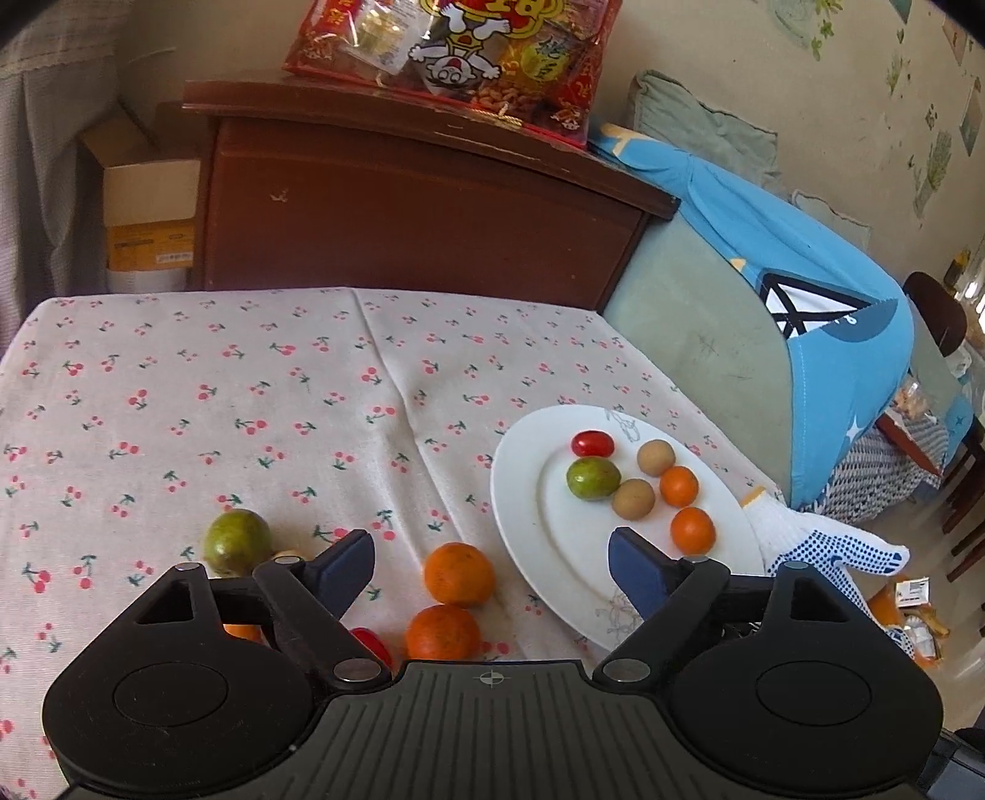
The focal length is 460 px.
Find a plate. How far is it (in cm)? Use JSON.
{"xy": [555, 534], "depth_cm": 24.8}
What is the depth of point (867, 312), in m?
0.27
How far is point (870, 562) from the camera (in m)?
0.26
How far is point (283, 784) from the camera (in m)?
0.04
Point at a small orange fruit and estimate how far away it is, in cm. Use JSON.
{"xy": [460, 576], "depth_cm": 19.1}
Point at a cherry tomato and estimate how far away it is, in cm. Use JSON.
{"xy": [590, 442], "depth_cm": 29.7}
